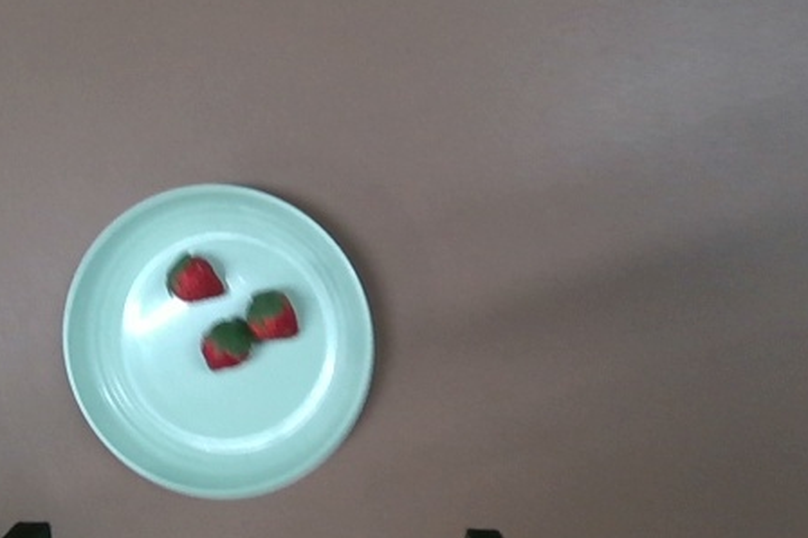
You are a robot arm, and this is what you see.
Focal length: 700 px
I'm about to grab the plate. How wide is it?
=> Approximately 201 millimeters.
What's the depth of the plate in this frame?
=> Approximately 470 millimeters.
